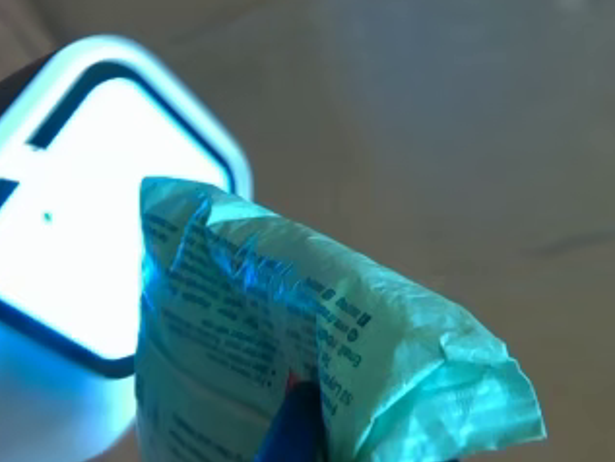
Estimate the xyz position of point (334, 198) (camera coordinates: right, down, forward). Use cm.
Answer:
(1.4, -1.5, 29.4)

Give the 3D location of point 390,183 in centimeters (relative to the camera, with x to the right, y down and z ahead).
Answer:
(3.8, -2.1, 27.9)

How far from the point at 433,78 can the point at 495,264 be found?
8.9 cm

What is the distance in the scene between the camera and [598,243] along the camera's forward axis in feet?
0.837

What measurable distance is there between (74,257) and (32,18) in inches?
5.99

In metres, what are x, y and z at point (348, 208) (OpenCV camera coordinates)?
(0.020, -0.011, 0.293)

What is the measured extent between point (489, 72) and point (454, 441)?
0.193 m

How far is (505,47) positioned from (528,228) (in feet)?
0.259

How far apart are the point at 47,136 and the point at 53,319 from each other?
5.2 centimetres

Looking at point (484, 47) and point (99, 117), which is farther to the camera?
point (484, 47)

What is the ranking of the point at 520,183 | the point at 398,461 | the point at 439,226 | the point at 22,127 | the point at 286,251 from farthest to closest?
1. the point at 439,226
2. the point at 520,183
3. the point at 22,127
4. the point at 286,251
5. the point at 398,461

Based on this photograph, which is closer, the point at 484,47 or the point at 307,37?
the point at 484,47

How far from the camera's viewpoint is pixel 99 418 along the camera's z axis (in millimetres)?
203

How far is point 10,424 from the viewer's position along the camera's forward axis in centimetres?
19.4

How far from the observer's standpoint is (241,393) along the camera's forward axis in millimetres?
112

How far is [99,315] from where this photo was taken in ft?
0.653

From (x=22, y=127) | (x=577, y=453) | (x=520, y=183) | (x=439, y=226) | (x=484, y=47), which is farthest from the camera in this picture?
(x=577, y=453)

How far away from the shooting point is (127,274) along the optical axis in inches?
8.06

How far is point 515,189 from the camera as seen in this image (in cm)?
25.8

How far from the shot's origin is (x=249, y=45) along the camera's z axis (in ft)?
0.897

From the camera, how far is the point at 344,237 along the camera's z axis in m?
0.302

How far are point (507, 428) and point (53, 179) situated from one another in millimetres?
151
